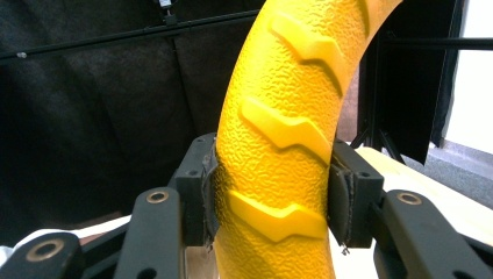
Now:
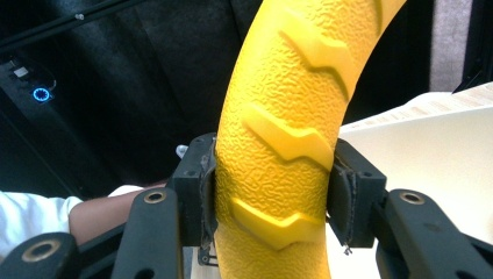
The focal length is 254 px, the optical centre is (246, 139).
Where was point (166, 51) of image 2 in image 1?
[112, 94]
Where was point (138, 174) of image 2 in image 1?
[63, 217]
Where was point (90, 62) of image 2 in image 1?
[23, 97]
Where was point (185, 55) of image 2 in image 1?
[130, 99]
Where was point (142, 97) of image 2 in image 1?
[80, 135]
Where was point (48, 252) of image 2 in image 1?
on the gripper
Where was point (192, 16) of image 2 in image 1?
[140, 66]
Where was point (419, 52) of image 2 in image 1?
hidden
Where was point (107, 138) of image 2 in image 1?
[31, 177]
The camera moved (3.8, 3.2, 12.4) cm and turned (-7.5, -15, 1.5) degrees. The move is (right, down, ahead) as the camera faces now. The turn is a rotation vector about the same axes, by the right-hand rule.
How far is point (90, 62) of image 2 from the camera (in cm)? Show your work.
Match in image 1: (23, 97)
Lens distortion: small
Without the rotation = (23, 97) rotated by (7.5, 15, -1.5) degrees = (115, 76)
Parallax in x = 115 - 90 = 25 px
Pixels from centre = 115 - 246 = -131 px
Depth = (focal length * move right - pixels from centre * move ahead) / parallax = (254 * 3.8 - (-131) * 12.4) / 25 = (965.2 - (-1624.4)) / 25 = 2589.6 / 25 = 103.6 cm
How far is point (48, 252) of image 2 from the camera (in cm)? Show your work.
Match in image 1: it moves with the camera, so can't triangulate
Depth ~ 5.3 cm
